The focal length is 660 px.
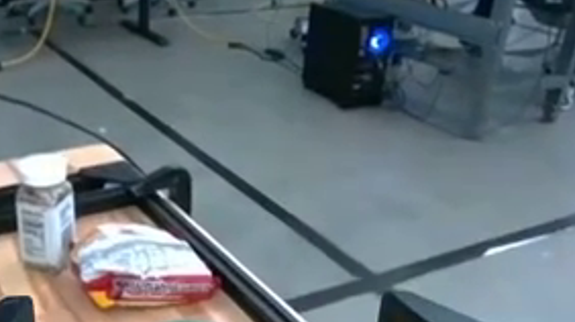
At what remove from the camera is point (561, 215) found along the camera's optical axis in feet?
9.289

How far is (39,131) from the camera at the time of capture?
302.4 centimetres

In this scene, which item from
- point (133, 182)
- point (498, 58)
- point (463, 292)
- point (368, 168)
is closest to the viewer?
point (133, 182)

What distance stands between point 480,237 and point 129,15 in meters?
3.598

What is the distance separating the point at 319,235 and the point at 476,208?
709 mm

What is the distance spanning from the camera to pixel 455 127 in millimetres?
3593

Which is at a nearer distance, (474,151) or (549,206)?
(549,206)

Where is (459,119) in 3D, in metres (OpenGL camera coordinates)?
(0.840, 0.200, -3.593)

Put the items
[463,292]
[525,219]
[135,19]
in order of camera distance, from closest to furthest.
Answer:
[463,292]
[525,219]
[135,19]

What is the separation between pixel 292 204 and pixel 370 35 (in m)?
1.297

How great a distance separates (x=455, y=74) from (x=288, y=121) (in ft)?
2.876

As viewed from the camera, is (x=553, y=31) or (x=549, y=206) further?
(x=553, y=31)

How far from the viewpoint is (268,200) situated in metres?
2.695

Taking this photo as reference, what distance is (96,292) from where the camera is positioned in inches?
21.90

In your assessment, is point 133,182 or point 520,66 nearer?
point 133,182

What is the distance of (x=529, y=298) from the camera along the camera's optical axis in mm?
2263

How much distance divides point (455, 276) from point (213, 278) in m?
1.845

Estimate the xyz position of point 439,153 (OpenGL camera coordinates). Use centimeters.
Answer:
(68.7, 2.5, -330.5)

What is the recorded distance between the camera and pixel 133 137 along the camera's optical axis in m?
3.089

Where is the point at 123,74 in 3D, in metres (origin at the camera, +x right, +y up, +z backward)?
(-1.019, 0.538, -4.067)

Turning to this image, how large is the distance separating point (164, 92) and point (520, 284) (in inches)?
87.52

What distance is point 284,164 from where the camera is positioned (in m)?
3.046

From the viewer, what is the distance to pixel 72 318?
1.793 feet
